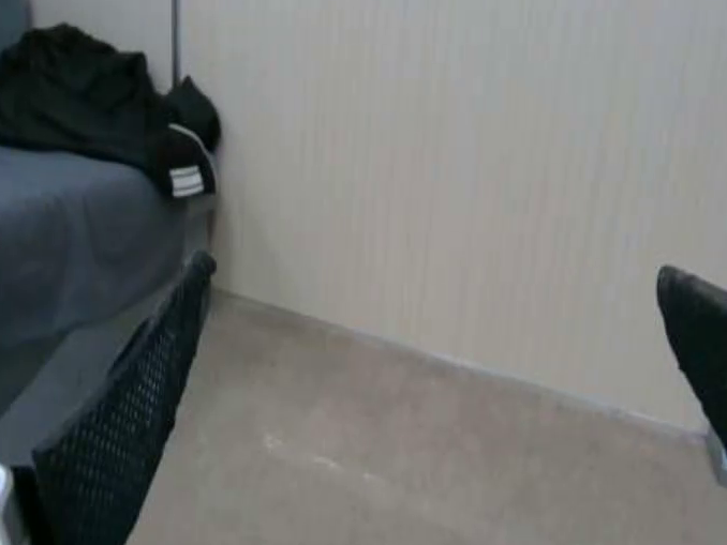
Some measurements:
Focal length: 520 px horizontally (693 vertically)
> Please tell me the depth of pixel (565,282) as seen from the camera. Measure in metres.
About 1.067 metres
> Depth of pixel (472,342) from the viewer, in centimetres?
About 116.0 centimetres
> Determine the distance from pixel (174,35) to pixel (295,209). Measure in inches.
About 16.1 inches
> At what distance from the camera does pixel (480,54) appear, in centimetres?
About 104.0 centimetres
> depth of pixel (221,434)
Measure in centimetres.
About 90.1 centimetres
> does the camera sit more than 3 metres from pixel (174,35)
No
